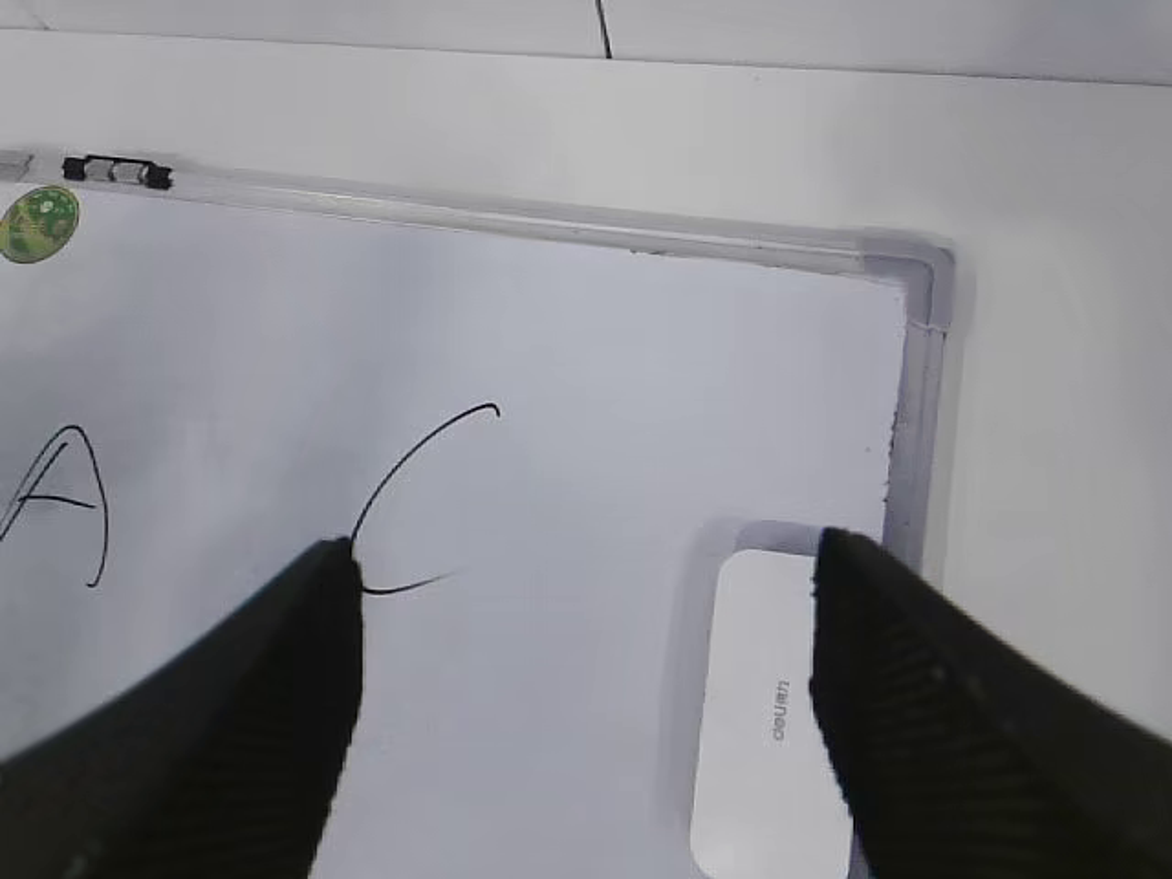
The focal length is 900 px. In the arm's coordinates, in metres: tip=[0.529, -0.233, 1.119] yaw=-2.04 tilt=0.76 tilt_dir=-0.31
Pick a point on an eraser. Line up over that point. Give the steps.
Eraser: pixel (770, 735)
Going straight down, the gripper lands at: (667, 669)
Offset right in the image ≈ 0.043 m
Offset up in the image ≈ -0.027 m
Image right, in the arm's axes = (cos(yaw), sin(yaw)) = (cos(-2.04), sin(-2.04)) = (-0.452, -0.892)
Image up, in the arm's axes = (-sin(yaw), cos(yaw)) = (0.892, -0.452)
Move = offset right * image right + offset up * image up = 0.043 * (-0.452, -0.892) + (-0.027) * (0.892, -0.452) = (-0.044, -0.026) m
Target = tip + move = (0.529, -0.233) + (-0.044, -0.026) = (0.485, -0.259) m
Distance to move = sqrt((-0.044)^2 + (-0.026)^2) = 0.051 m
Lined up before moving (within 0.02 m)? 0.051 >= 0.02, so no
